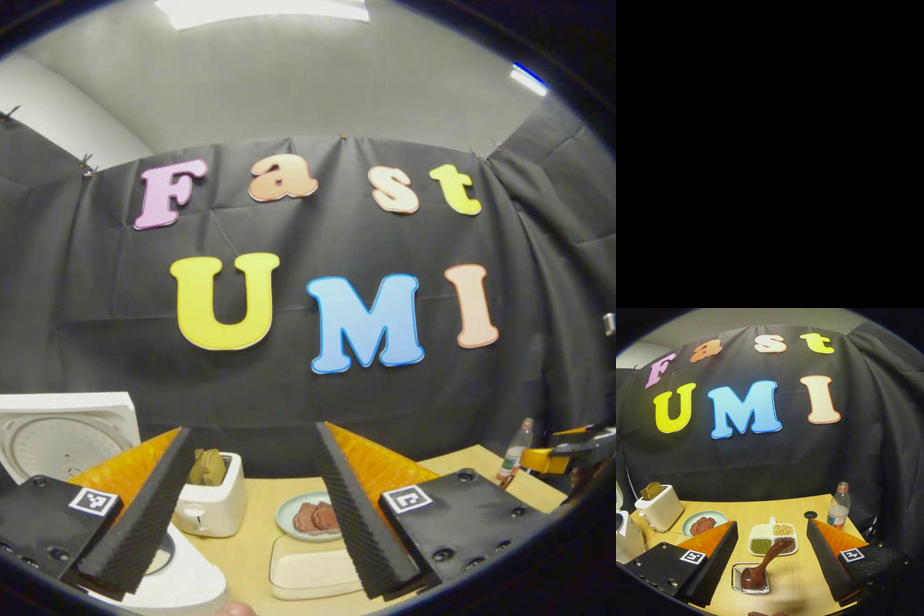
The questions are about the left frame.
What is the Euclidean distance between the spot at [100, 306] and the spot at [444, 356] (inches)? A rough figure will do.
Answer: My estimate is 49 in.
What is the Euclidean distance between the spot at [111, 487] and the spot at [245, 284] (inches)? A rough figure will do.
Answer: My estimate is 33 in.
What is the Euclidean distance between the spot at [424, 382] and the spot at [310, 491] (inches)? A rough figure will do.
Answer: My estimate is 21 in.
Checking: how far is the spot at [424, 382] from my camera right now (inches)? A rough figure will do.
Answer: It's roughly 32 in from the lens.
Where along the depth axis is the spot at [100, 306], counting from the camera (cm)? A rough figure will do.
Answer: About 78 cm from the camera.
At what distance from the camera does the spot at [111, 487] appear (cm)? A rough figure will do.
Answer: Approximately 6 cm.
